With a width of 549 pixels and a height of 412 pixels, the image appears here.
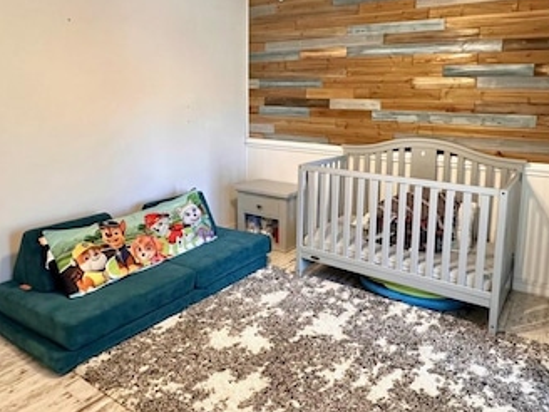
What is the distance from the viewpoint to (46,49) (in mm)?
2739

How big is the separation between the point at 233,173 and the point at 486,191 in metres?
2.54

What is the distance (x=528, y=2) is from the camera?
2710 mm

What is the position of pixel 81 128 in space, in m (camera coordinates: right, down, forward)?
(-1.32, -0.56, 3.03)

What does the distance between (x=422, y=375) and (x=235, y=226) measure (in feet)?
8.62

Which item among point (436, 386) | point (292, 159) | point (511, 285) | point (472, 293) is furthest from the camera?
point (292, 159)

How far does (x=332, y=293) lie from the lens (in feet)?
10.1

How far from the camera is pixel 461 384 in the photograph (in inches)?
86.5

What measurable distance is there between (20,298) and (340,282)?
202 centimetres

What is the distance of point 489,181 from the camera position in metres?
3.10

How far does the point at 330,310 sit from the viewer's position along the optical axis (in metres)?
2.87

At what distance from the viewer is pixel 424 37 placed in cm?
316

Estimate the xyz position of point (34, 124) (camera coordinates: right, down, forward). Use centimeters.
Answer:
(-151, -53, 278)

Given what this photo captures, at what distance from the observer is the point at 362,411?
2.04 m

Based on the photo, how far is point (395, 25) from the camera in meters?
3.27

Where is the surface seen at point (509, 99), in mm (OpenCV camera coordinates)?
(1644, -754, 2917)

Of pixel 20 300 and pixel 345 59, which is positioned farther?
pixel 345 59

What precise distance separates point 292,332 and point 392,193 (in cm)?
108

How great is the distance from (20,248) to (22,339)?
558mm

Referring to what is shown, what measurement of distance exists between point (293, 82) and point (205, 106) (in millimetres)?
844

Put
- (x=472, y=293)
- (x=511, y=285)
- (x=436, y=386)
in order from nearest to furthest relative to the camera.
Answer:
1. (x=436, y=386)
2. (x=472, y=293)
3. (x=511, y=285)

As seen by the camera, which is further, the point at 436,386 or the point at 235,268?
the point at 235,268

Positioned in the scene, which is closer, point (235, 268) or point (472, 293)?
point (472, 293)
